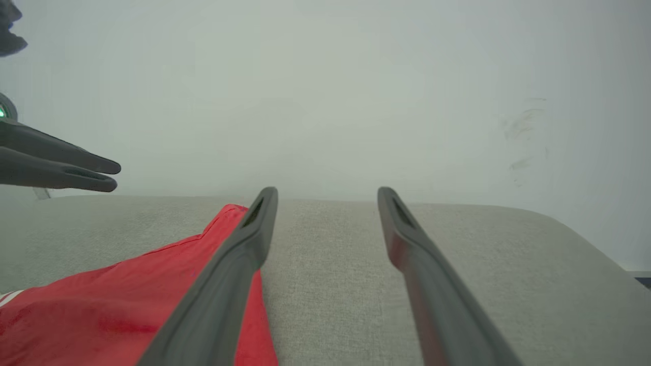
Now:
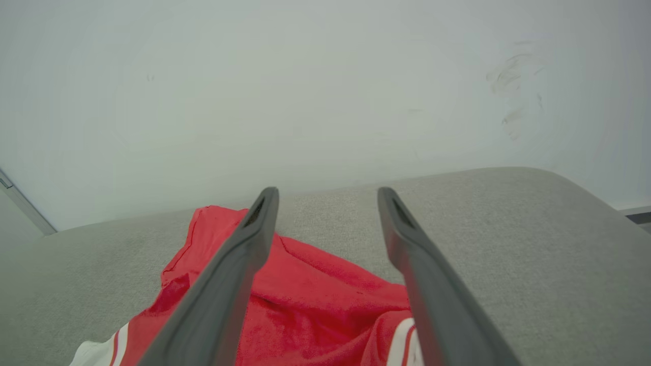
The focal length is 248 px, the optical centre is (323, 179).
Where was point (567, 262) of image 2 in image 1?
[571, 294]
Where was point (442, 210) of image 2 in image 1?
[455, 234]
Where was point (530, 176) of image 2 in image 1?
[536, 218]
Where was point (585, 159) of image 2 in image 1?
[582, 216]
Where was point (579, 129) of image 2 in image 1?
[579, 186]
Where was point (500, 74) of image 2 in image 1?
[515, 124]
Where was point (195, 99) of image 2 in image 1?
[229, 95]
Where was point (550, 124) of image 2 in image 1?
[553, 177]
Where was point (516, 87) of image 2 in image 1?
[527, 138]
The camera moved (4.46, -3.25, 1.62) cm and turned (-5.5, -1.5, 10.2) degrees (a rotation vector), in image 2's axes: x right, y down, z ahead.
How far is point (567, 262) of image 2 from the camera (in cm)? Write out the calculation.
In image 1: (571, 294)
Lens distortion: too large to triangulate
Depth ≈ 23.6 cm
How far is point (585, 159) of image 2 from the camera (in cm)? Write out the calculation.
In image 1: (582, 216)
Lens distortion: too large to triangulate
Depth ≈ 55.4 cm
